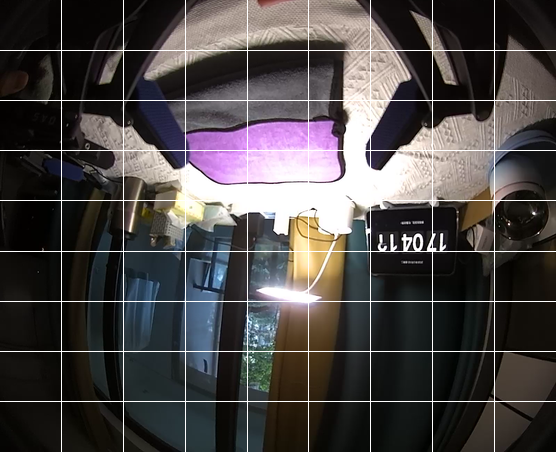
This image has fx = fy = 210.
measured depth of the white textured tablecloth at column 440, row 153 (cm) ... 26.2
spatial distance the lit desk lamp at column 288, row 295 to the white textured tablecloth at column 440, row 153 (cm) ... 39.1
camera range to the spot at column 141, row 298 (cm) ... 166.5
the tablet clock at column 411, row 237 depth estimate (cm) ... 46.3
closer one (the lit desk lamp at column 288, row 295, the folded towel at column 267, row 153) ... folded towel
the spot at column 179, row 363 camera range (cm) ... 202.2
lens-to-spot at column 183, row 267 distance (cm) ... 233.5
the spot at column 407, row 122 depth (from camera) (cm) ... 6.7
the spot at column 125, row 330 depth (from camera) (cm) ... 140.8
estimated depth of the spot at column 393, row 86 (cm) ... 18.1
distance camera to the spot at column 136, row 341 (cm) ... 150.7
